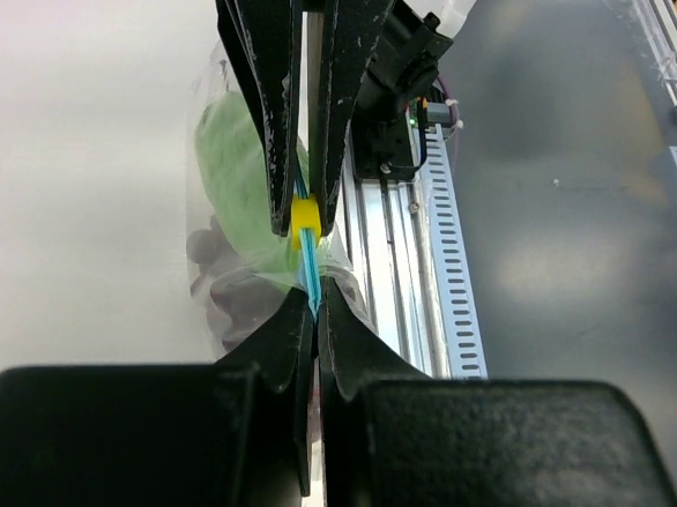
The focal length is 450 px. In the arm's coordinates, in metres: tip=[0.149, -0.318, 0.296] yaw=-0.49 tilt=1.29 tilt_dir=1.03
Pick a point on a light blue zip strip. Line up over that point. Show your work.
Light blue zip strip: at (309, 275)
Where the gripper would land: (316, 288)
Gap right in the image ≈ -0.006 m
Gap up in the image ≈ -0.003 m
Image right, in the arm's axes = (cos(yaw), sin(yaw)) = (cos(-0.49), sin(-0.49)) = (0.882, -0.471)
Image up, in the arm's axes = (-sin(yaw), cos(yaw)) = (0.471, 0.882)
Move = gap right · image right + gap up · image up = -0.006 · (0.882, -0.471) + (-0.003) · (0.471, 0.882) = (-0.007, 0.000) m
New position = tip + move = (0.149, -0.318) + (-0.007, 0.000) = (0.142, -0.318) m
Length of the move = √((-0.007)² + 0.000²) = 0.007 m
Lined up before the move (within 0.02 m)? 0.007 < 0.02, so yes
